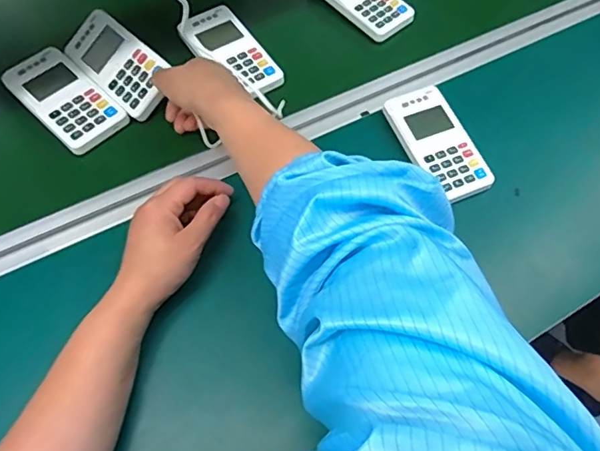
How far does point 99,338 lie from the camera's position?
0.429 meters

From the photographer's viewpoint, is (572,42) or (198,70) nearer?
(198,70)

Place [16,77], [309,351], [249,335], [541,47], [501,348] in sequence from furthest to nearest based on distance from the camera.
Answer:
[541,47] > [16,77] > [249,335] > [309,351] > [501,348]

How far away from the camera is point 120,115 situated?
58.4cm

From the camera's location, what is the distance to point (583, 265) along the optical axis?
522 millimetres

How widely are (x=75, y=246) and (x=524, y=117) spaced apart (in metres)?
0.537

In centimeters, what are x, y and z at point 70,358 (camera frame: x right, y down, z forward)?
(-17.7, 10.3, 42.3)

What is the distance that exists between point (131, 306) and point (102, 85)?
0.288 m

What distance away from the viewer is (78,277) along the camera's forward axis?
0.535 m

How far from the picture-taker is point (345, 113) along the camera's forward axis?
0.604 m

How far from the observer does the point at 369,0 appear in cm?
67.8

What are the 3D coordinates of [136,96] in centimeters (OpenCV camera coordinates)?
(-18.2, -14.5, 59.8)

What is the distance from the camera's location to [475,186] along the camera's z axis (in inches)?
21.31

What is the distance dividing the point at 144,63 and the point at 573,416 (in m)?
0.548

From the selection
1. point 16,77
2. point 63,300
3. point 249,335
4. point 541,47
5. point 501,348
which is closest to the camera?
point 501,348

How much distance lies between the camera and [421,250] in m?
0.272

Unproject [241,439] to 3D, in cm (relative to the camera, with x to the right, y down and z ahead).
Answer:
(-4.8, 18.0, 44.6)

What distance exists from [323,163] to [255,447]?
253 millimetres

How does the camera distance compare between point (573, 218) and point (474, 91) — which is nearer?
point (573, 218)

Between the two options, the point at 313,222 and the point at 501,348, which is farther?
the point at 313,222

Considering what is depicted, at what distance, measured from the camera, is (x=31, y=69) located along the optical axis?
61.0 centimetres

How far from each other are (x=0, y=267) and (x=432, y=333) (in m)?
0.443

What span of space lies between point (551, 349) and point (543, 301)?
0.892m
